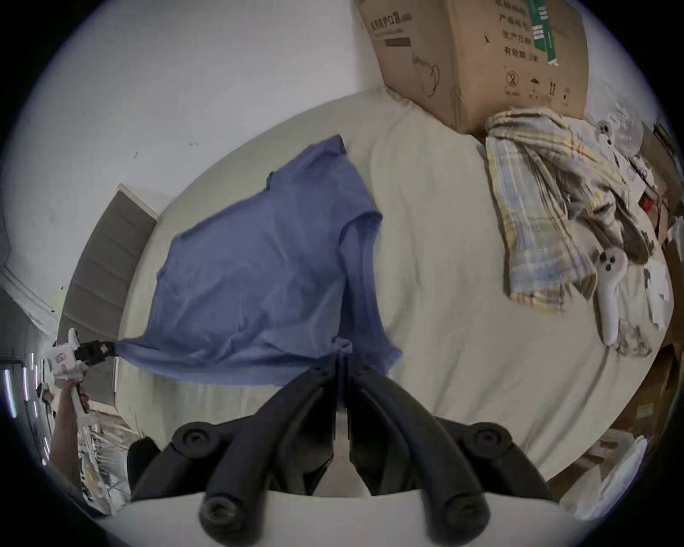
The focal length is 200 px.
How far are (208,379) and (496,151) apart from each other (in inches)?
23.78

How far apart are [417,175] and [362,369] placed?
316 millimetres

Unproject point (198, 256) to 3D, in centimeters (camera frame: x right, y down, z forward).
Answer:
(-34.7, -4.3, 41.0)

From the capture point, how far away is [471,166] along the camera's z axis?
0.27m

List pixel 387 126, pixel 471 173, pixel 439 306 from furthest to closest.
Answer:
pixel 387 126 → pixel 471 173 → pixel 439 306

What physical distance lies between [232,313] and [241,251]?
0.409 ft

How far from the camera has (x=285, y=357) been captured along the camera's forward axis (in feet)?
0.76

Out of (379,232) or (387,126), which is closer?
(379,232)

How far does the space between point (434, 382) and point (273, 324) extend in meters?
0.21

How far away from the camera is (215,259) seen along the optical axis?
37.7cm

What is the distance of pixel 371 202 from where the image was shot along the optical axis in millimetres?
282

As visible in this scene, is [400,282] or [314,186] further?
[314,186]

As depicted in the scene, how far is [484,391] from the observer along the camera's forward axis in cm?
14.7

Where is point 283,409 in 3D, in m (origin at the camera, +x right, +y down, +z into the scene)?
(-0.021, 0.049, 0.061)

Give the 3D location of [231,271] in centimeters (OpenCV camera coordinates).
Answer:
(-20.4, -0.4, 34.0)

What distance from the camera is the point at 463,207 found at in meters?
0.24

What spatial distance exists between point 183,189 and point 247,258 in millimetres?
1024

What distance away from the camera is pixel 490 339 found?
0.17m

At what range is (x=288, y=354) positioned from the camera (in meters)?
0.23

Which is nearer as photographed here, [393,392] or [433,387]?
[393,392]

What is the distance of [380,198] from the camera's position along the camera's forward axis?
297mm

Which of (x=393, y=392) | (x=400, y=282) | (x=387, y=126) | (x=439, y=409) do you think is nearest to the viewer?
(x=393, y=392)

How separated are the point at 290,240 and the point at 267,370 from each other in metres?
0.20
